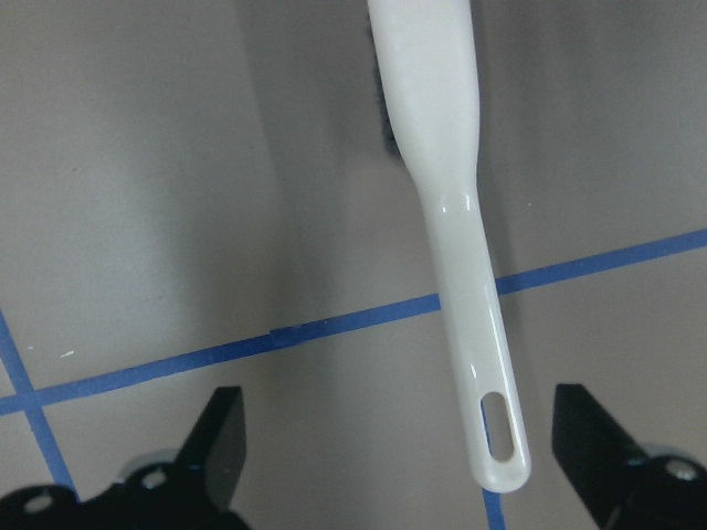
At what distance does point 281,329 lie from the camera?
0.280 meters

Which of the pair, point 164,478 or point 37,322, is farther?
point 37,322

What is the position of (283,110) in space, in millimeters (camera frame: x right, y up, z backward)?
(-39, 74, -252)

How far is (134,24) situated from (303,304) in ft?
0.514

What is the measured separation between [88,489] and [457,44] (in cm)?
30.7

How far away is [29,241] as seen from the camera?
0.260m

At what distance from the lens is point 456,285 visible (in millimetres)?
213

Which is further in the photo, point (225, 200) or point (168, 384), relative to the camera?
point (168, 384)

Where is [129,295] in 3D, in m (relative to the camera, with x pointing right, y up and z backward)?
(-0.122, -0.017, -0.271)

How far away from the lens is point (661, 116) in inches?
10.40

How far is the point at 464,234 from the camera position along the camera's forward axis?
0.695ft

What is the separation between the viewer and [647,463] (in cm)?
10.1

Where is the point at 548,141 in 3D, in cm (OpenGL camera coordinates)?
(9.5, 6.2, -26.4)

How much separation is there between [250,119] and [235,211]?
46 mm

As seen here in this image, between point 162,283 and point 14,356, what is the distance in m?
0.091

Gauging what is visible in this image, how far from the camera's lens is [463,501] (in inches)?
12.47

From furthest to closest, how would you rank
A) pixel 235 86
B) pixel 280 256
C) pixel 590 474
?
pixel 280 256 → pixel 235 86 → pixel 590 474

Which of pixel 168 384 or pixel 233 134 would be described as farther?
pixel 168 384

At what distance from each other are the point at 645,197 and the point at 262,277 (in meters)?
0.208

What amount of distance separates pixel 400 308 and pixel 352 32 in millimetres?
142

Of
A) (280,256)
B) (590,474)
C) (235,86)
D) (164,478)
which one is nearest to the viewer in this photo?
(164,478)

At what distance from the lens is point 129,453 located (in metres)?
0.294

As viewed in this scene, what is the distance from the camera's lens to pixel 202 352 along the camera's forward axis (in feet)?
0.922
